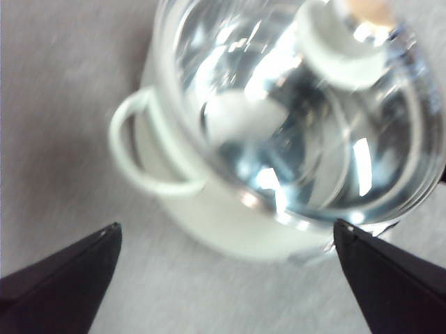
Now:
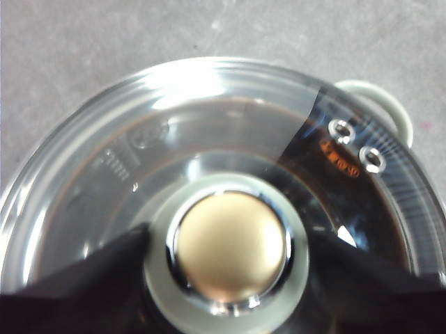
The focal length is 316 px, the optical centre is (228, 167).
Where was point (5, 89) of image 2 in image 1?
out of view
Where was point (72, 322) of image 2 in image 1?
on the gripper
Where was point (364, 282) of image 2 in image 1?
on the gripper
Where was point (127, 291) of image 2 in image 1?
on the gripper
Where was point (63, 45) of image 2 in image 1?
out of view
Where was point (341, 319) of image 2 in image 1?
on the gripper
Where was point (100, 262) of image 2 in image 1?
on the gripper
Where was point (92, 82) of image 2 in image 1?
out of view
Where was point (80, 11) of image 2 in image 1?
out of view
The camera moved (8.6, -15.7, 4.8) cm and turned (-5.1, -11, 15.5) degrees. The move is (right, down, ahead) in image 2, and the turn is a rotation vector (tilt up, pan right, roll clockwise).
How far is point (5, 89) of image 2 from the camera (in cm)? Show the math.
Same point in image 1: out of view, so can't triangulate
Depth by eye ≈ 35.0 cm
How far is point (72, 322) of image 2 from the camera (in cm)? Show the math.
Same point in image 1: it moves with the camera, so can't triangulate
Depth by eye ≈ 8.0 cm
